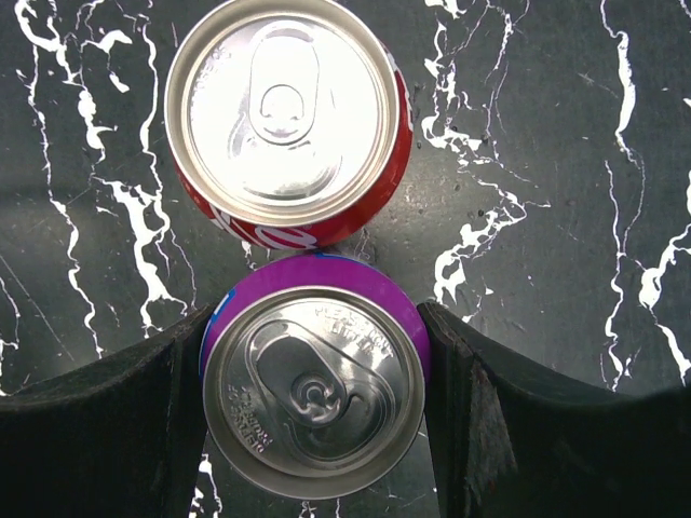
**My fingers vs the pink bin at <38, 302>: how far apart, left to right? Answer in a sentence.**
There isn't a pink bin in this view.

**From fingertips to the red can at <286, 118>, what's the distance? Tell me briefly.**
0.073 meters in a straight line.

